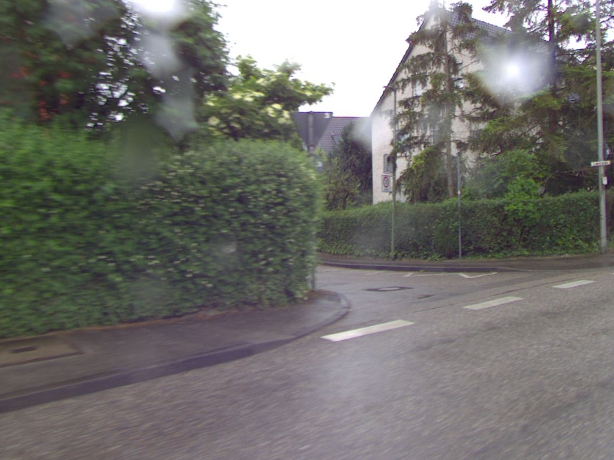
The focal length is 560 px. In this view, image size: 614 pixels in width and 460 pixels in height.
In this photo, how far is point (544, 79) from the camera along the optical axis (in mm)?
18779

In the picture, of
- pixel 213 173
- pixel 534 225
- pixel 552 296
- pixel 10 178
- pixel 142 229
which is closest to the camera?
pixel 10 178

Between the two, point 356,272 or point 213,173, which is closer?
point 213,173

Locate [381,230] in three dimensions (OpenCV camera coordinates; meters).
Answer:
(2.80, 0.01, 21.44)

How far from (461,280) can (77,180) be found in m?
8.67

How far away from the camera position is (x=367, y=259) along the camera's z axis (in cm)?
2082

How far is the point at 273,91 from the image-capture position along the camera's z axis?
10.7 meters

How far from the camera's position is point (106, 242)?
6076 millimetres

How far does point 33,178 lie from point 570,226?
576 inches

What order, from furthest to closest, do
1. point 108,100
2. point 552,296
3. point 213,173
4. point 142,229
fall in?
point 552,296 → point 108,100 → point 213,173 → point 142,229

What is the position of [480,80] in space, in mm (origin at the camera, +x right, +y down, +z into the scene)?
(5690, -4744, 18397)

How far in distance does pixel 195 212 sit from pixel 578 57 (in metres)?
18.6

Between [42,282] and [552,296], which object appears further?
[552,296]

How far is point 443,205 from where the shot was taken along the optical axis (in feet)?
58.4

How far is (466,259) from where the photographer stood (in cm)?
1690

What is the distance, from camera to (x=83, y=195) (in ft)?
19.3

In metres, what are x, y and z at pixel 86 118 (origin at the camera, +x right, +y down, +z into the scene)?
(-2.91, -1.42, 7.11)

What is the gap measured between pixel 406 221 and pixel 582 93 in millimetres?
6689

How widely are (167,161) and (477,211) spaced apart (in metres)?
12.2

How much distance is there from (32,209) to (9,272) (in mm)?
634

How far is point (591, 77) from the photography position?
17471 millimetres

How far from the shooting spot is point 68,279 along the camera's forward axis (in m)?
5.84

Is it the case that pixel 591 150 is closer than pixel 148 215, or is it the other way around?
pixel 148 215
